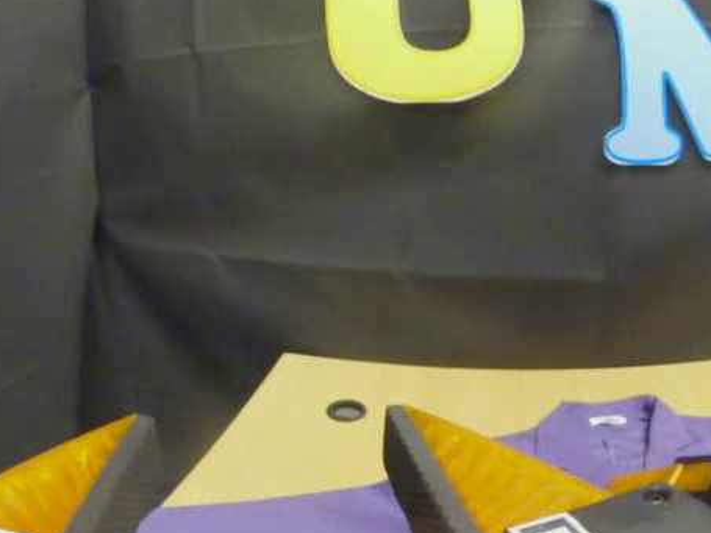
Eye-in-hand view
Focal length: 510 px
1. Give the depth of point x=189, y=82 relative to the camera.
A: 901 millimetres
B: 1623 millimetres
A
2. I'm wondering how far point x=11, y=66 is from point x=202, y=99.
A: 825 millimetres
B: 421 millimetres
B
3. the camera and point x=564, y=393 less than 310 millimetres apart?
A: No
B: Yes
A
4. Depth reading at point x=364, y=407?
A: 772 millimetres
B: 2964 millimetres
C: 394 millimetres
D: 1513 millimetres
A
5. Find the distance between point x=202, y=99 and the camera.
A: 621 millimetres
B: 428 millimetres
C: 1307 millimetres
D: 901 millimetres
D
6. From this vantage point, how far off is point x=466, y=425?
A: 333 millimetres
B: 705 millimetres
B
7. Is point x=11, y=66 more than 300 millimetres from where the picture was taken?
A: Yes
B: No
A
